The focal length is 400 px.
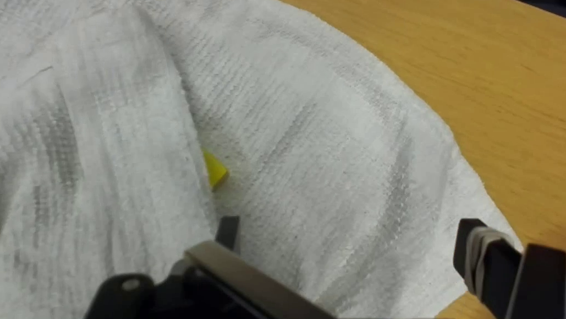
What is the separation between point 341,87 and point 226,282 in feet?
0.564

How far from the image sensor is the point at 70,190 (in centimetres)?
21.9

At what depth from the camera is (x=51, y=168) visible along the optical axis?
0.220 meters

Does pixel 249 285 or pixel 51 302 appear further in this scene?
pixel 51 302

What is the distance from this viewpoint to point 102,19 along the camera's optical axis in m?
0.242

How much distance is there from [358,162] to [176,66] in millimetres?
121

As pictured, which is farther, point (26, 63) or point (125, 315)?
point (26, 63)

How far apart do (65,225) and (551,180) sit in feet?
0.916

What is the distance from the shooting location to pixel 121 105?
23.2 cm

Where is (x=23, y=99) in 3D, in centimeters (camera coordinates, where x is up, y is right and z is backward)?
(3.4, -14.7, -22.7)

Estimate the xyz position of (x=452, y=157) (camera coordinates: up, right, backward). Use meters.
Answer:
(0.001, 0.100, -0.242)

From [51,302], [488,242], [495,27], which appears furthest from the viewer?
[495,27]

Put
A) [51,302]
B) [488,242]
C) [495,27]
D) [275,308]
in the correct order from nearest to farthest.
[275,308], [488,242], [51,302], [495,27]

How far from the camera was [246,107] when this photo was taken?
0.238m

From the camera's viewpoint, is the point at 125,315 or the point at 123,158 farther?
the point at 123,158

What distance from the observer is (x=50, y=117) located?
22.6 cm

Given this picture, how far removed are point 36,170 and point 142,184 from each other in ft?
0.191

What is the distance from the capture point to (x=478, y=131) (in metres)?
0.248

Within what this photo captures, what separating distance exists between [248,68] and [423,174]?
121mm

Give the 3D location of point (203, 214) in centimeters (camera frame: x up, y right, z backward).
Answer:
(-3.0, -4.3, -21.4)

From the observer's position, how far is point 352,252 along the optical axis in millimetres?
223

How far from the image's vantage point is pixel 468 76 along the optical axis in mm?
256

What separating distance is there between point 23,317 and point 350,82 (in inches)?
8.62
